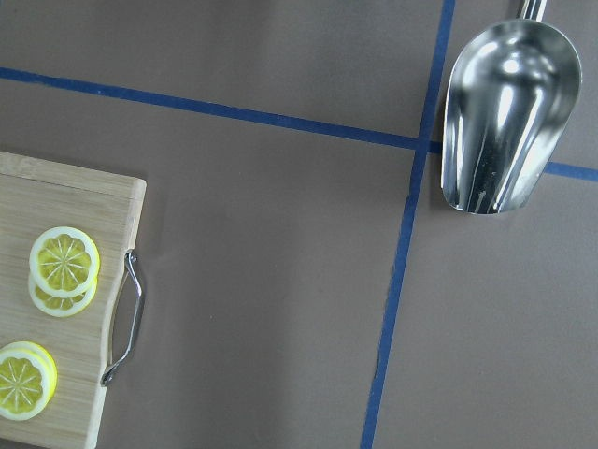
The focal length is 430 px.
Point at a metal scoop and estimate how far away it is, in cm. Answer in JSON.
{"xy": [516, 77], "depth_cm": 33.0}
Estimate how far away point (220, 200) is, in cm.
37.3
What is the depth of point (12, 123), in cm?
38.2
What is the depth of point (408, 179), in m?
0.36
